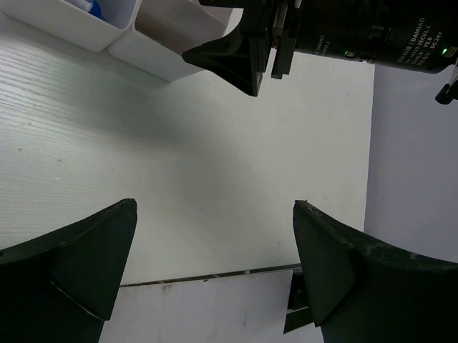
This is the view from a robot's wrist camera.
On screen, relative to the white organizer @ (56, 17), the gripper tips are lower.
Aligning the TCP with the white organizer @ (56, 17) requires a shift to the left.
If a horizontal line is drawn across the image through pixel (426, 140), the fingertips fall below it.
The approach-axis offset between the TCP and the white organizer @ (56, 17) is 17.8cm.
